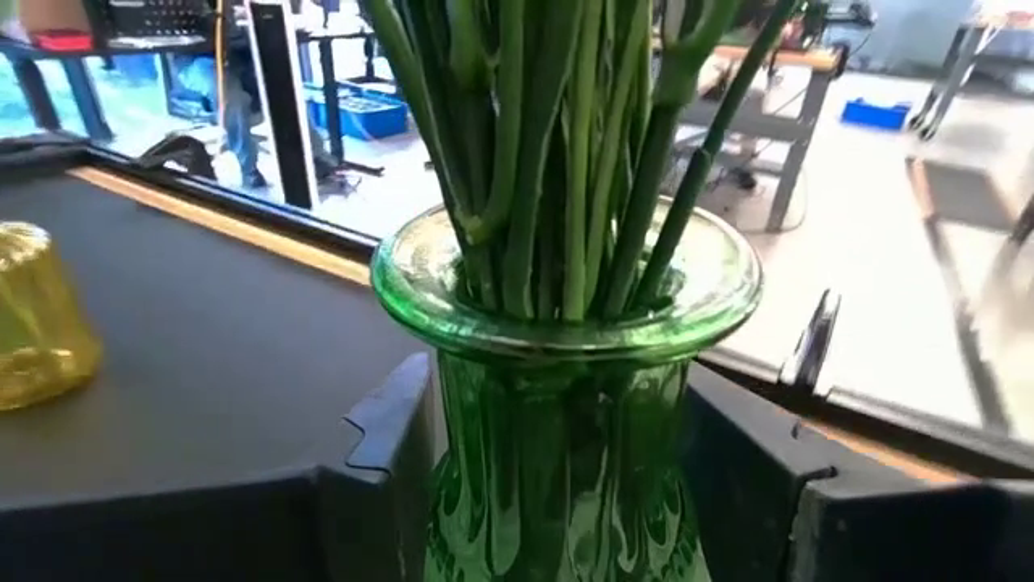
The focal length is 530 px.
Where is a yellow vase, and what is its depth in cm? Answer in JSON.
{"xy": [49, 340], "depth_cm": 25.8}
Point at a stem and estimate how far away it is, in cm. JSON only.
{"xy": [690, 186], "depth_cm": 8.0}
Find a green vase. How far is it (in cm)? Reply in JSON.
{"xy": [561, 503], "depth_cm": 8.1}
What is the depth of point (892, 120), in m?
4.447
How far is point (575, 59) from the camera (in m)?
0.067
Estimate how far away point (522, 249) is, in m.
0.074
